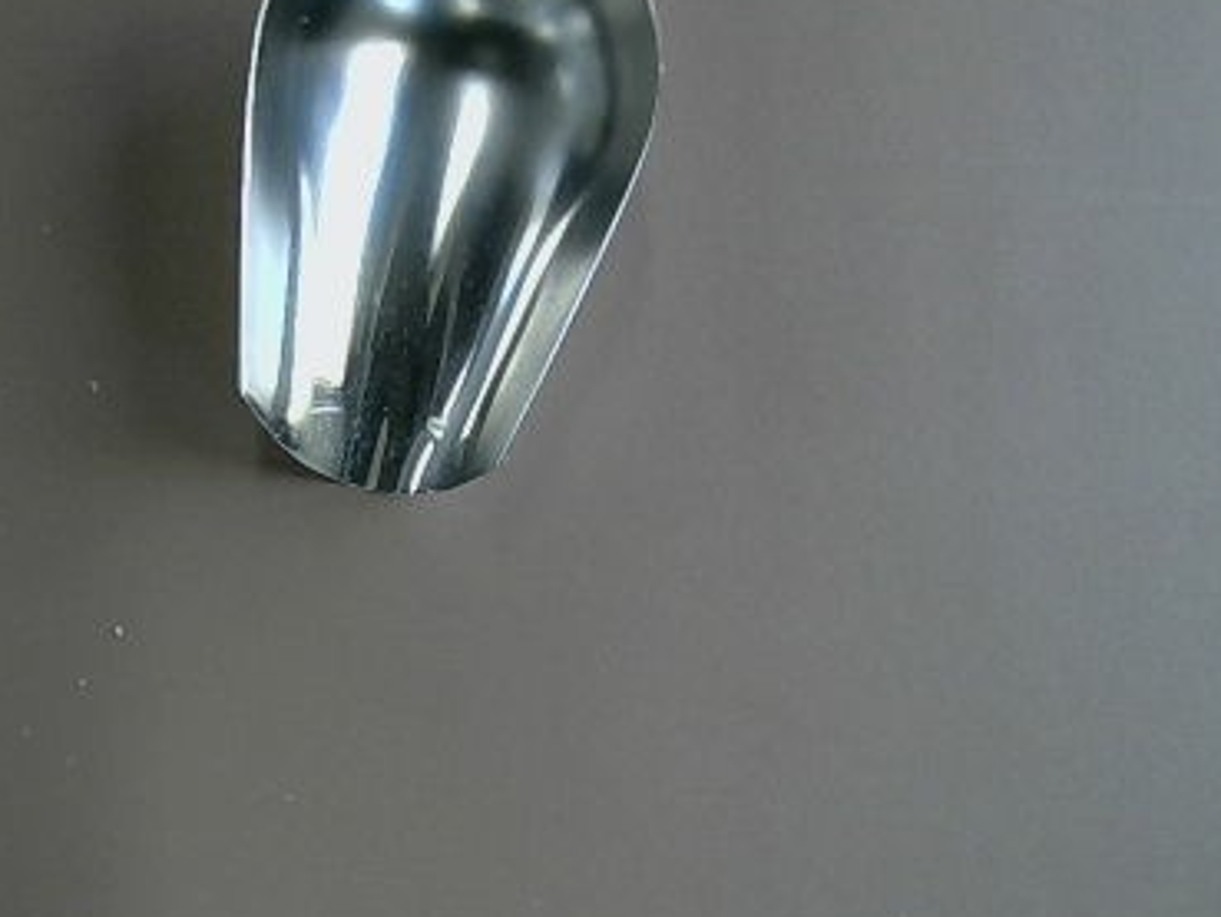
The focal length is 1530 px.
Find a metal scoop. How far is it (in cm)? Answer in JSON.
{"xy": [435, 167], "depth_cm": 38.2}
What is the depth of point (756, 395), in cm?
40.4
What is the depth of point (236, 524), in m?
0.396
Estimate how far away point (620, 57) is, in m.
0.369
